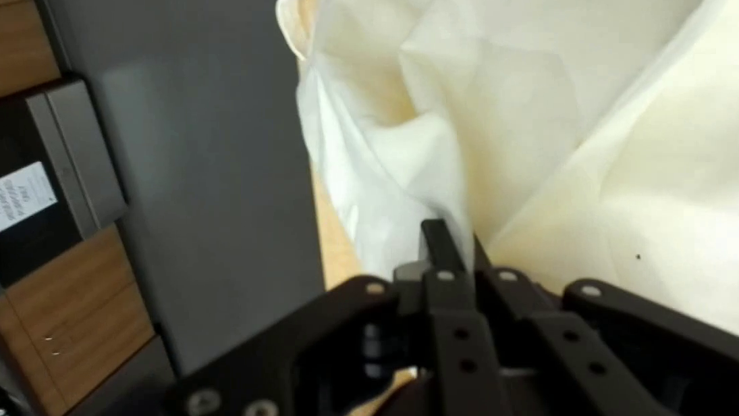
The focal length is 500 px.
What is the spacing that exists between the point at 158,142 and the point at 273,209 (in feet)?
2.36

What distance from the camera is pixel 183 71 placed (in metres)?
2.10

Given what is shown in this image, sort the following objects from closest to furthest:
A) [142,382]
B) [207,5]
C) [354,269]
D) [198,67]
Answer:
[354,269] < [207,5] < [198,67] < [142,382]

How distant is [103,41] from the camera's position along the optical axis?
7.392ft

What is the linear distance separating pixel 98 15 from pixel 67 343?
1.90 metres

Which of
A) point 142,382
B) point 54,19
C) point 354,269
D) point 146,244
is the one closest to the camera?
point 354,269

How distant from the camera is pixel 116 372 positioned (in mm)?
3360

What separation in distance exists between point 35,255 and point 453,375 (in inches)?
115.20

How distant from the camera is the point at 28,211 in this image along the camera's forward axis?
7.734 ft

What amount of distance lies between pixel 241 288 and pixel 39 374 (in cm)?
124.1

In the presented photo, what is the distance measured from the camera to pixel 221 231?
2594 millimetres

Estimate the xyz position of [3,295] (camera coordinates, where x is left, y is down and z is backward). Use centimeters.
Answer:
(181.4, 43.3, -242.9)

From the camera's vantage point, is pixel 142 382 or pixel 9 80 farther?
pixel 142 382

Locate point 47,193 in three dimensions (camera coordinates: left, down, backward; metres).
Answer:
(1.591, -0.072, -2.421)

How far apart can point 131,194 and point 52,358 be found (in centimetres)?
105.4

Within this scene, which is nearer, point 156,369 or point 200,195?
point 200,195

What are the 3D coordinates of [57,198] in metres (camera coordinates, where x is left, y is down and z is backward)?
(1.582, -0.047, -2.487)

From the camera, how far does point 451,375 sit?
84 millimetres

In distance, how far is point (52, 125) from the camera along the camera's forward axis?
2354 millimetres

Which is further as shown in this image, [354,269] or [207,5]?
[207,5]

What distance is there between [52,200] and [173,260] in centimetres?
76.1

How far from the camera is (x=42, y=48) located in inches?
89.48

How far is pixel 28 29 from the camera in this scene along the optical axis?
219.5 cm
